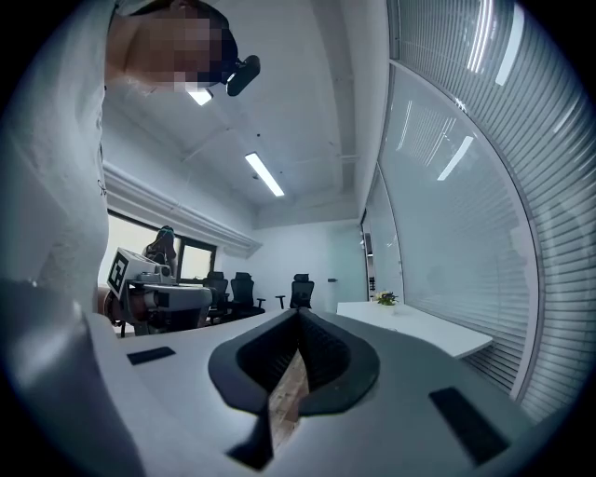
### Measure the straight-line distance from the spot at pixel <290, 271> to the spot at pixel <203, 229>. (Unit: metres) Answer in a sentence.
The spot at pixel <290, 271> and the spot at pixel <203, 229> are 2.25 m apart.

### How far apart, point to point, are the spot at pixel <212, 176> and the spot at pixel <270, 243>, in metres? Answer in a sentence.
The real-world distance between the spot at pixel <212, 176> and the spot at pixel <270, 243> is approximately 2.27 m.

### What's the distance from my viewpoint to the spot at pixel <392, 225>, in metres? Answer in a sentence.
The spot at pixel <392, 225> appears at a camera distance of 1.32 m.

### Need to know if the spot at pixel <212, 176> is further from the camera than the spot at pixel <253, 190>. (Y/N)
N.

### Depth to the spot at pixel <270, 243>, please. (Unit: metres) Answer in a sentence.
The distance between the lens and the spot at pixel <270, 243> is 3.94 m.

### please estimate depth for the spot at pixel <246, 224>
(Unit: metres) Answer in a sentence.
The spot at pixel <246, 224> is at a depth of 3.97 m.

